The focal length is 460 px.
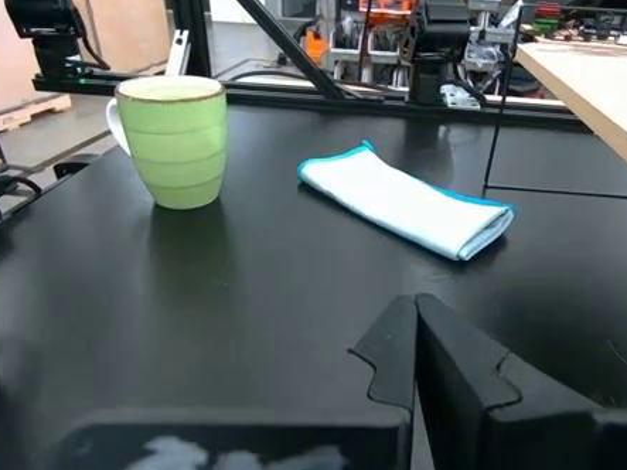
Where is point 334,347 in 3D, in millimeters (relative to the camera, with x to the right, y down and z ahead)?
(15, 72, 296)

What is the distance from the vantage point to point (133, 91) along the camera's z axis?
419mm

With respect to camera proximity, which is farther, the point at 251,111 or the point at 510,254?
the point at 251,111

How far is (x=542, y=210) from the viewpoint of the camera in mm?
444

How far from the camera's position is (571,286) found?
0.337m

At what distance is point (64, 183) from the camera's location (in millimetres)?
528

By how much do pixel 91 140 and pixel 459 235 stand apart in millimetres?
2584

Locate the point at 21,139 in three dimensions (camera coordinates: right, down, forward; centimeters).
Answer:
(-151.5, -50.3, 258.4)

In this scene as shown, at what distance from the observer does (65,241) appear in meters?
0.422

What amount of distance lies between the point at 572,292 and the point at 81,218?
0.440 m

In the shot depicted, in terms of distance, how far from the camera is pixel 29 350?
0.310 m

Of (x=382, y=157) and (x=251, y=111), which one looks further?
(x=251, y=111)

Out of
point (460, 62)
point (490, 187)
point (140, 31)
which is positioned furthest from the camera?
point (140, 31)

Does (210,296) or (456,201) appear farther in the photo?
(456,201)

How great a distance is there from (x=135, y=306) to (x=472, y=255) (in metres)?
0.265

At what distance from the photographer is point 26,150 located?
242.3cm

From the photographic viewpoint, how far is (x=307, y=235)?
416 mm

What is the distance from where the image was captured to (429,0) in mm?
636

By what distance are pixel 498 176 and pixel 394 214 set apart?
17.5 cm

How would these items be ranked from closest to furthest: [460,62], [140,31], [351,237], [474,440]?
[474,440] < [351,237] < [460,62] < [140,31]

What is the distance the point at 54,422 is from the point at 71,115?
313.2 cm

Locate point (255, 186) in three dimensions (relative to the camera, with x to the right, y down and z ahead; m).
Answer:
(-0.061, -0.053, 0.508)

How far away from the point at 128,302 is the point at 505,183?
397 mm
